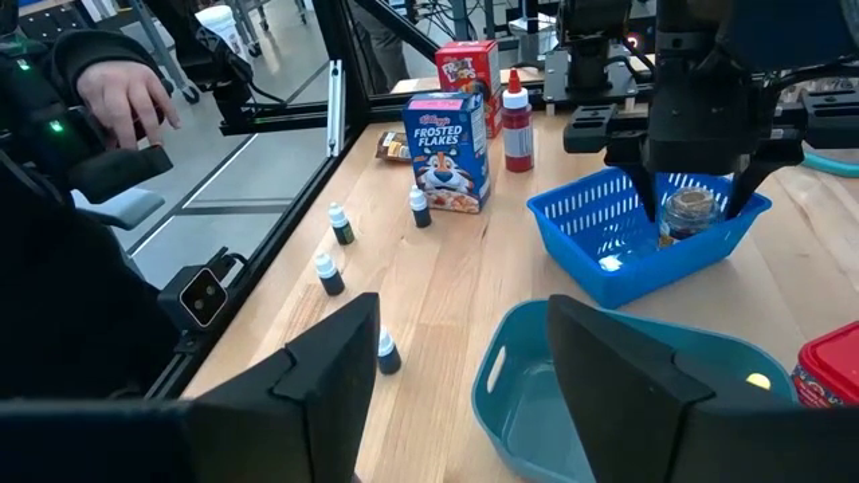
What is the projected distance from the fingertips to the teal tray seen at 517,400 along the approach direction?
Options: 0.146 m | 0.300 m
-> 0.146 m
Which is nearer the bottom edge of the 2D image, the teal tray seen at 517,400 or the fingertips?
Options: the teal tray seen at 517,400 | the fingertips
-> the teal tray seen at 517,400
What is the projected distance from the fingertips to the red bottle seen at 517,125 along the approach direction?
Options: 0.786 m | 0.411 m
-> 0.411 m
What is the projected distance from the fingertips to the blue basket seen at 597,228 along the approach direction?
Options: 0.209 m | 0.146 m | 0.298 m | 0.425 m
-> 0.298 m
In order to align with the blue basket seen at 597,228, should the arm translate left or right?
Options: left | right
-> right
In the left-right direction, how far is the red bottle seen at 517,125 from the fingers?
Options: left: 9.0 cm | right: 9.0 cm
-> right: 9.0 cm
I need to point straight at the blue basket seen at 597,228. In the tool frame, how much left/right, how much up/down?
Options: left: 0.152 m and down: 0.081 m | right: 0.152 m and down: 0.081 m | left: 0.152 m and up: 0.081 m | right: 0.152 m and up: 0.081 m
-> right: 0.152 m and down: 0.081 m
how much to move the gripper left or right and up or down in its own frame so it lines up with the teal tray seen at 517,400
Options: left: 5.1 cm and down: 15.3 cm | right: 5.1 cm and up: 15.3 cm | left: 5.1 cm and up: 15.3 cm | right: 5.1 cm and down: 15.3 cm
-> right: 5.1 cm and down: 15.3 cm
